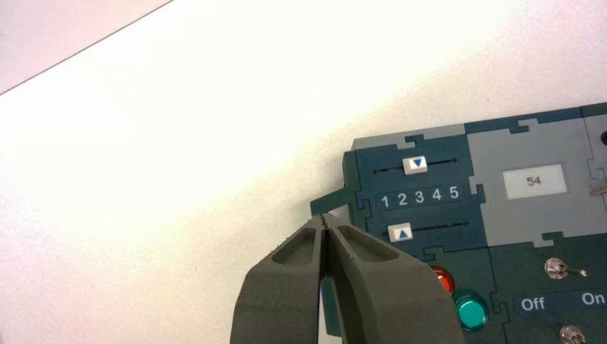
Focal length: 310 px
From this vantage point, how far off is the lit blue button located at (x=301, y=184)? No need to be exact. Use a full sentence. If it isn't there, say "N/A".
N/A
